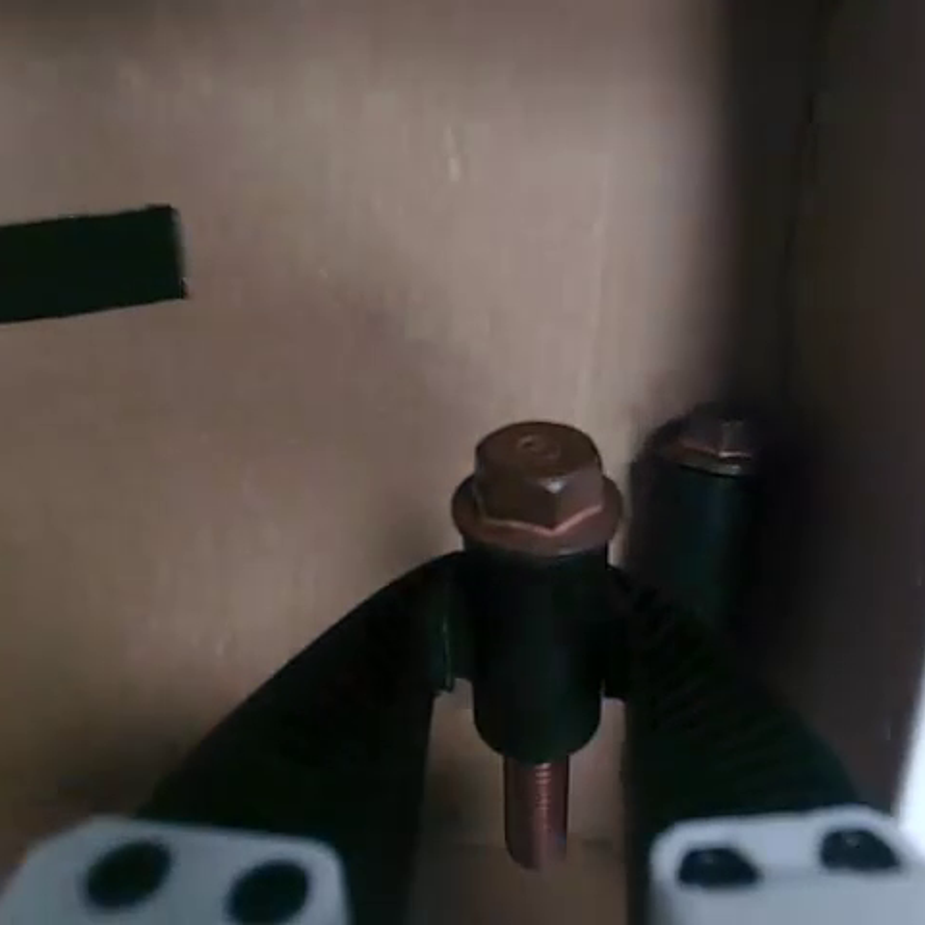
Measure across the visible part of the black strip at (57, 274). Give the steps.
Real size ≈ 1.9 cm
Endpoints: (50, 219), (63, 317)
Size in the image = √((63 - 50)² + (317 - 219)²) = 99 px
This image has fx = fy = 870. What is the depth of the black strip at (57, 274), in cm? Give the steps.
Depth = focal length × real size / size in the image = 870 × 1.9 / 99 = 16.7 cm
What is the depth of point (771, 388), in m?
0.170
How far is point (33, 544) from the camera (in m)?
0.174
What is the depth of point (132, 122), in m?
0.167
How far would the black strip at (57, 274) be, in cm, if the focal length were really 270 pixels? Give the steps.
Depth = focal length × real size / size in the image = 270 × 1.9 / 99 = 5.2 cm
